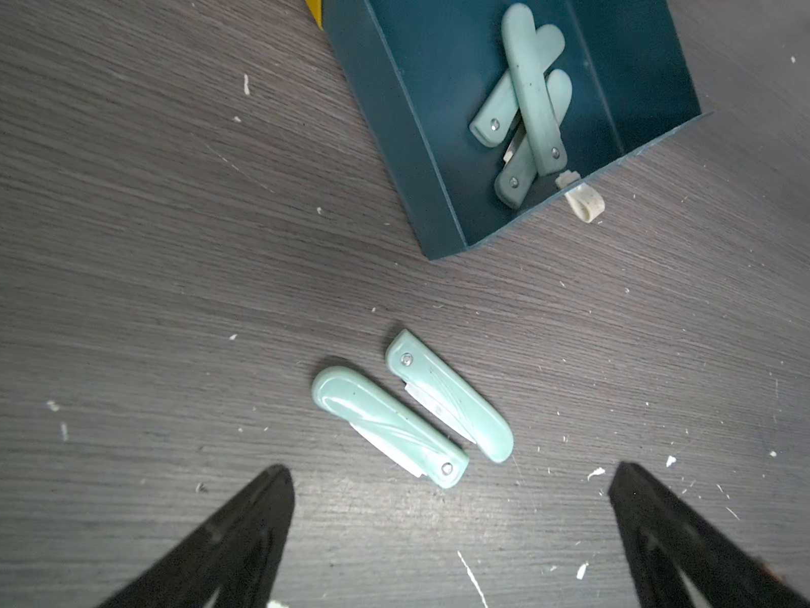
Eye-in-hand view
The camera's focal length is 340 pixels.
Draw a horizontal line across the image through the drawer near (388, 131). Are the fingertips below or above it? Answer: In the image, the fingertips are below the drawer near (388, 131).
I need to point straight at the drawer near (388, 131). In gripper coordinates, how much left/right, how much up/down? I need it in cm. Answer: You'd move 2.9 centimetres left and 7.9 centimetres up.
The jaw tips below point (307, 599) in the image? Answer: No.
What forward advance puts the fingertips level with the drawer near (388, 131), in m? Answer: About 0.122 metres along the axis.
